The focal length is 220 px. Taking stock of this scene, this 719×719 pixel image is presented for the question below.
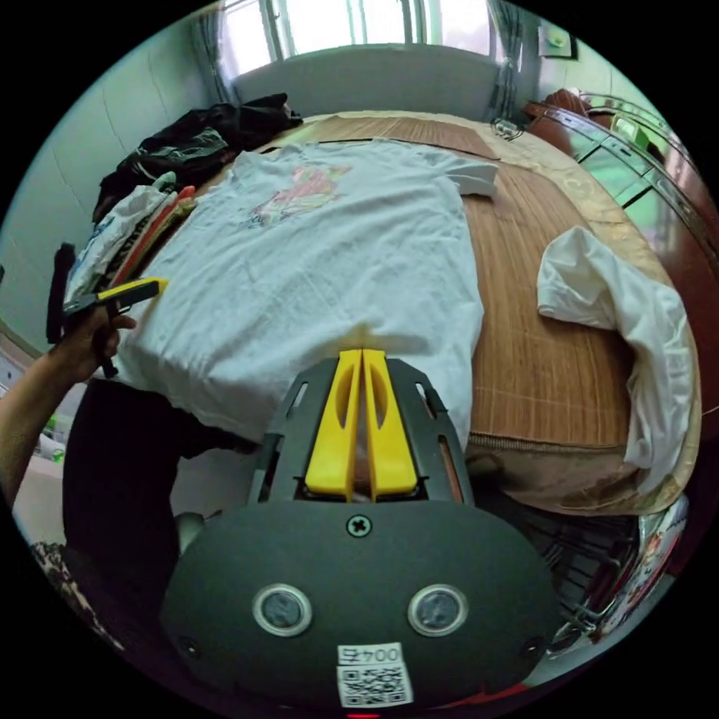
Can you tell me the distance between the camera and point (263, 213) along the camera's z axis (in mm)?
313

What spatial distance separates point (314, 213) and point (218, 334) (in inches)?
9.08

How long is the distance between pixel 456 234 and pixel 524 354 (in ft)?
0.622

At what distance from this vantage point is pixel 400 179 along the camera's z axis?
33.1 cm

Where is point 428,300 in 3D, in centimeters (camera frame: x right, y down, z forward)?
(6.9, -5.9, 20.5)

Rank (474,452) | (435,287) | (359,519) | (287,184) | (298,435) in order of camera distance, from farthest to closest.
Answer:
(287,184), (435,287), (474,452), (298,435), (359,519)

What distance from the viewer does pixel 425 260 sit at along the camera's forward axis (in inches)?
9.20

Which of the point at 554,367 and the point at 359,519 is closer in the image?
the point at 359,519

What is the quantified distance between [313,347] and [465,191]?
41.2cm

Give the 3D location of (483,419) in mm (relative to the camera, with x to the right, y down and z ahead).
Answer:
(104, 50, 159)

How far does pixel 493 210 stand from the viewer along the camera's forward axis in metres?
0.286

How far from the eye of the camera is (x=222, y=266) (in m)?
0.267

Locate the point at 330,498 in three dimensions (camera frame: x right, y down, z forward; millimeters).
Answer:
(-10, 44, 59)

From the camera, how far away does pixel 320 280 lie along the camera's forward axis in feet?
0.759

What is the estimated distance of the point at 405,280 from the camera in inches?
8.69

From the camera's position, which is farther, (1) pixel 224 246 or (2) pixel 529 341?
(1) pixel 224 246

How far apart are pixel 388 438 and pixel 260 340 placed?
0.183 m

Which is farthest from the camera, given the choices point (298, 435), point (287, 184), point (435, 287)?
point (287, 184)

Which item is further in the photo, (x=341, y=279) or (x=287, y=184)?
(x=287, y=184)

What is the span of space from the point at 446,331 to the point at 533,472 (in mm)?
168

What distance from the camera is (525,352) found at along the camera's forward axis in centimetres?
17.9

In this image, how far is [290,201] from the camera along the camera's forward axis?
12.54 inches

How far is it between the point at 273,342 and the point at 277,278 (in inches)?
3.55
